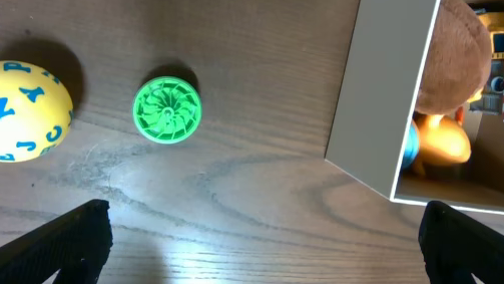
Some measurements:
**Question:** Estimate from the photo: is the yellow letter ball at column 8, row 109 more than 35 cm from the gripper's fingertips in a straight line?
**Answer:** No

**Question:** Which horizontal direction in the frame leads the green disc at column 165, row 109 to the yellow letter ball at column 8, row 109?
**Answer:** left

